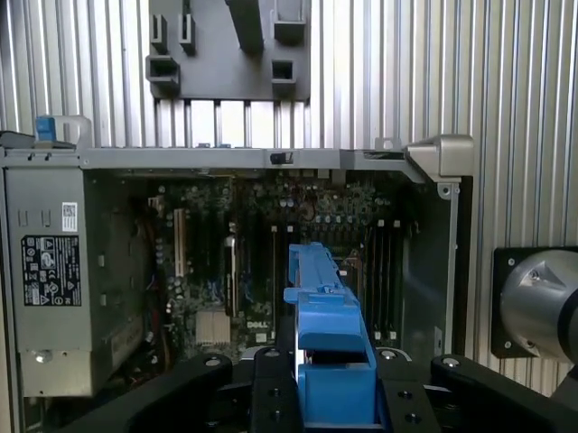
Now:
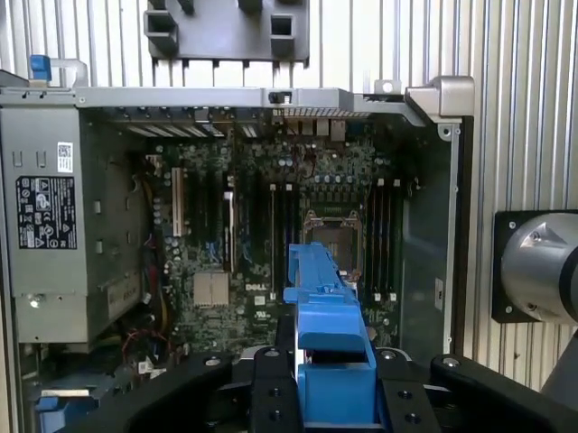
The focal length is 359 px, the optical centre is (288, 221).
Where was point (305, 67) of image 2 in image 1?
[306, 106]
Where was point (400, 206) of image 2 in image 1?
[400, 245]
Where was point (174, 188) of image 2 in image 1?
[176, 229]
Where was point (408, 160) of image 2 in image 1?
[408, 201]
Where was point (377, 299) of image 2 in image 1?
[378, 338]
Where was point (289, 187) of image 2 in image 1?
[290, 228]
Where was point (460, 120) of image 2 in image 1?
[459, 179]
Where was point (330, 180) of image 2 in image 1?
[331, 220]
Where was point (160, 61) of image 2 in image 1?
[162, 101]
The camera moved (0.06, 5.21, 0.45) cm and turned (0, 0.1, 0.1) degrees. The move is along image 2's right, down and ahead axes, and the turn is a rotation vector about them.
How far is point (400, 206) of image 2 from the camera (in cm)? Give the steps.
Match in image 1: (400, 245)
Lens distortion: small
Corrected for the turn = (400, 245) rotated by (0, -0.1, -0.1) degrees = (399, 245)
Disparity in y = 245 - 206 = 39 px
Pixels from centre = 245 - 221 = 24 px
Depth = (focal length × move down - pixels from centre × move ahead) / disparity = (359 × 5.21 - 24 × 0.45) / 39 = (1870.39 - 10.8) / 39 = 1859.59 / 39 = 47.7 cm
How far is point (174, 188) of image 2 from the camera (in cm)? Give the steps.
Match in image 1: (176, 229)
Lens distortion: small
Corrected for the turn = (176, 229) rotated by (0, -0.1, -0.1) degrees = (175, 229)
Disparity in y = 229 - 188 = 41 px
Pixels from centre = 229 - 221 = 8 px
Depth = (focal length × move down - pixels from centre × move ahead) / disparity = (359 × 5.21 - 8 × 0.45) / 41 = (1870.39 - 3.6) / 41 = 1866.79 / 41 = 45.5 cm
